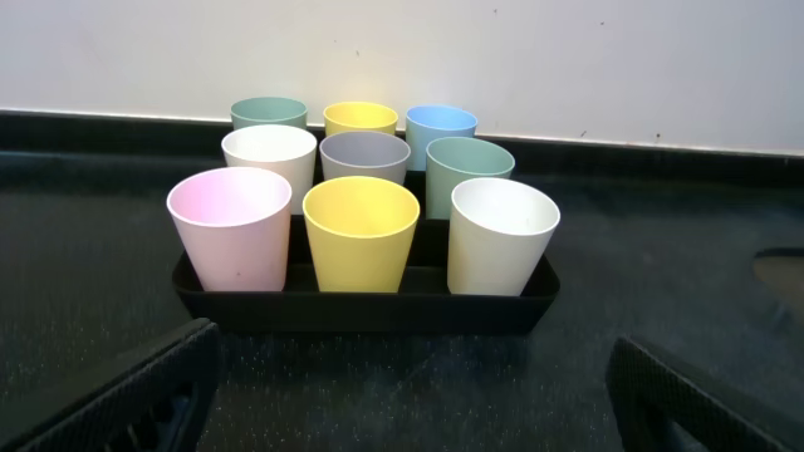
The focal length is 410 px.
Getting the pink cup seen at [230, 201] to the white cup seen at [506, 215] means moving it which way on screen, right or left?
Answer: Right.
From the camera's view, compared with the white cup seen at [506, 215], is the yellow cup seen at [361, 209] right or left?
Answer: Left.
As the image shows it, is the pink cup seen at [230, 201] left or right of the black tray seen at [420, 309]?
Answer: Left.
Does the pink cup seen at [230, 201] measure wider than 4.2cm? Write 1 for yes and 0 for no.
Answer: 1
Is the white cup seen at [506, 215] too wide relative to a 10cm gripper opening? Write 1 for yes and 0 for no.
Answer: 0
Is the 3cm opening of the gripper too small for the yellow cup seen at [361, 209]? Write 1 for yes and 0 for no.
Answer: 1
